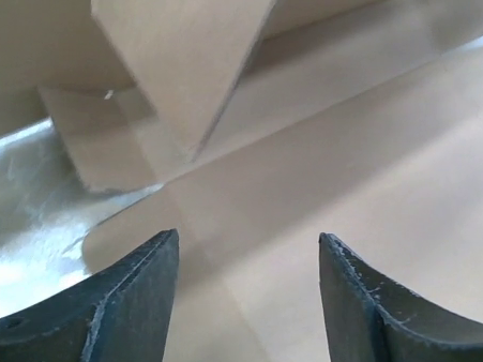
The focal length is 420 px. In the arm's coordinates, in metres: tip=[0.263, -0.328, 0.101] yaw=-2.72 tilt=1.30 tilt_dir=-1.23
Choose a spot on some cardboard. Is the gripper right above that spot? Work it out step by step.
Cardboard: pixel (318, 64)
Where the gripper would land: (210, 286)
Error right in the picture ≈ 0.068 m
Error up in the picture ≈ 0.160 m
Picture right, in the arm's axes = (cos(yaw), sin(yaw)) = (cos(-2.72), sin(-2.72)) = (-0.912, -0.409)
Picture up, in the arm's axes = (-sin(yaw), cos(yaw)) = (0.409, -0.912)
Move = error right · picture right + error up · picture up = 0.068 · (-0.912, -0.409) + 0.160 · (0.409, -0.912) = (0.003, -0.174) m
Target = tip + move = (0.263, -0.328) + (0.003, -0.174) = (0.266, -0.502) m
Length of the move = √(0.003² + (-0.174)²) = 0.174 m
Lined up (within 0.02 m)? 0.174 ≥ 0.02, so no
